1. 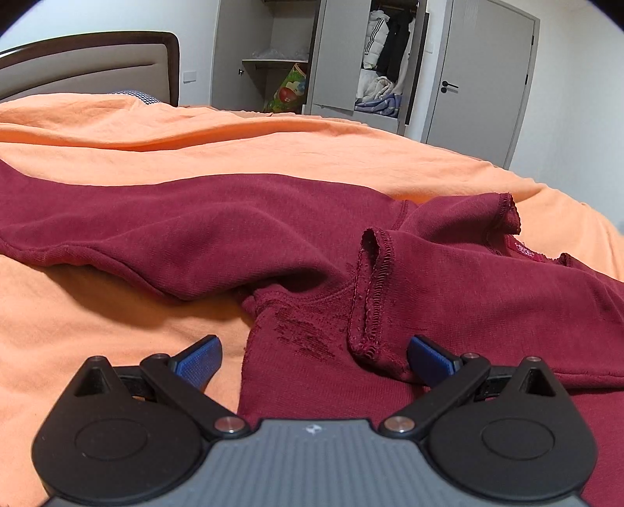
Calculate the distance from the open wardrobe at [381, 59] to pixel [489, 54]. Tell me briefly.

Straight-line distance, the open wardrobe at [381, 59] to pixel [489, 54]: 104cm.

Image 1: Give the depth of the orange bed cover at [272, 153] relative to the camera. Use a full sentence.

From the look of it, the orange bed cover at [272, 153] is 41cm from the camera.

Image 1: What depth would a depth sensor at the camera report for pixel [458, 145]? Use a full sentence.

Along the camera's viewing axis, pixel [458, 145] is 235cm out.

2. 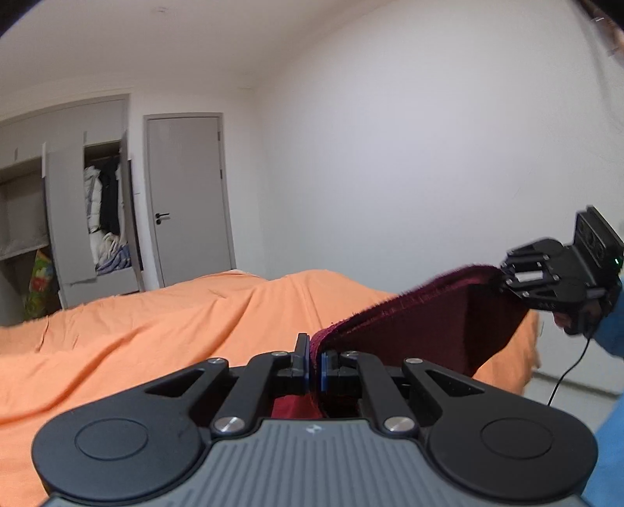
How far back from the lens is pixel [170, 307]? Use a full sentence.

The depth of pixel [170, 307] is 126cm.

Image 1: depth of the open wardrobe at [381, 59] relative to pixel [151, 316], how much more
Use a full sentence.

From the viewpoint, the open wardrobe at [381, 59] is farther than pixel [151, 316] by approximately 201cm.

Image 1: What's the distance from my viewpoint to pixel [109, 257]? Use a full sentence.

From the lens, pixel [109, 257] is about 14cm away.

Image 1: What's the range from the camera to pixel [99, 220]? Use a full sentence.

Pixel [99, 220] lies at roughly 18cm from the camera.

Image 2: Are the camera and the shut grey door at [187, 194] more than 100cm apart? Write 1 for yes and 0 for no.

1

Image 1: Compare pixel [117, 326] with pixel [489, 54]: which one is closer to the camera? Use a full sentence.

Looking at pixel [117, 326] and pixel [489, 54], what sits nearer the lens is pixel [117, 326].

